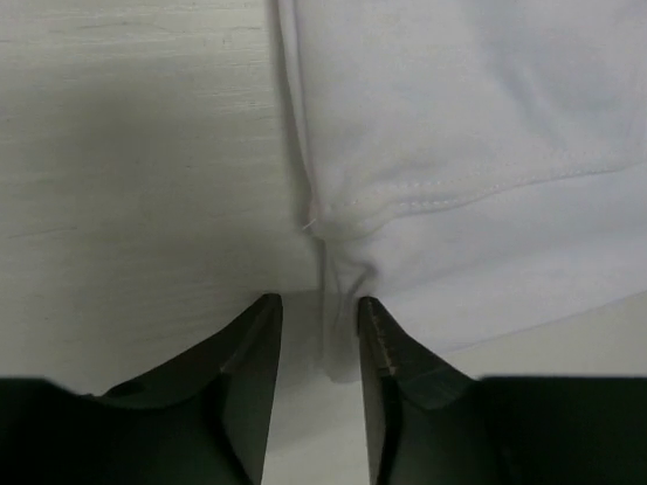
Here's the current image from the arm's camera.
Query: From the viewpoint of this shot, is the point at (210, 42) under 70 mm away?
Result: No.
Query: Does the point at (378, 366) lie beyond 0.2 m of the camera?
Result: No.
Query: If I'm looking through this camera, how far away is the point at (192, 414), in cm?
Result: 5.8 cm.
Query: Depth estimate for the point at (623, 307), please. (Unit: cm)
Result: 22.9 cm.
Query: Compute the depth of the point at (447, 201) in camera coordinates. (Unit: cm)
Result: 15.4 cm.
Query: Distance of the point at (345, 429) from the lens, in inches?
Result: 7.7 in.
